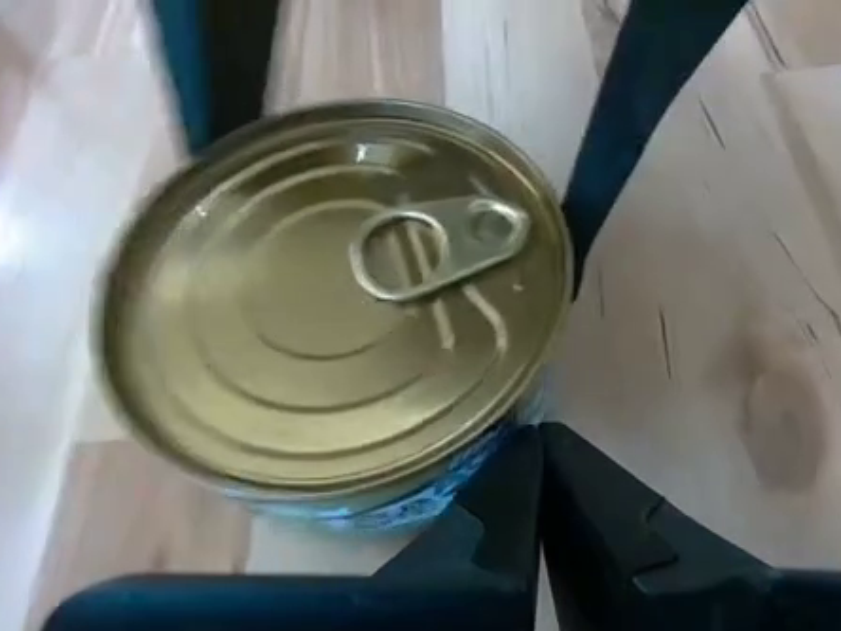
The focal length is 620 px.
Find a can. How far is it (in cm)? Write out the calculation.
Position in the image: (338, 292)
Edge pixels: (239, 500), (424, 105)
Size in pixels = sqrt((424 - 239)^2 + (500 - 105)^2) = 436 px
True size ≈ 7.8 cm
Distance = focal length * true size / size in pixels = 620 * 7.8 / 436 = 11.1 cm
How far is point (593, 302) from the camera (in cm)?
14.7
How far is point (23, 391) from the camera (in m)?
0.149
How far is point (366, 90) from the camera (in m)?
0.191
